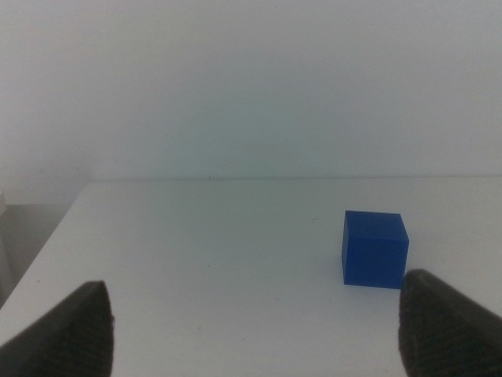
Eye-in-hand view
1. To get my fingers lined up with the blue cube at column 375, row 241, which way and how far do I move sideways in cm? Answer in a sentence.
Seen from the wrist camera, the blue cube at column 375, row 241 is offset from the fingertips by 10.9cm right.
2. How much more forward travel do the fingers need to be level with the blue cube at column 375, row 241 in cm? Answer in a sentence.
Only counting the approach direction, the blue cube at column 375, row 241 is forward of the fingertip plane by 26.3cm.
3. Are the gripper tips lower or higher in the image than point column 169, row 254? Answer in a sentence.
In the image, the gripper tips appear lower than point column 169, row 254.
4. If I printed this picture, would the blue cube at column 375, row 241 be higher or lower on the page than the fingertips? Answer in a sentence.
In the picture, the blue cube at column 375, row 241 appears higher than the fingertips.
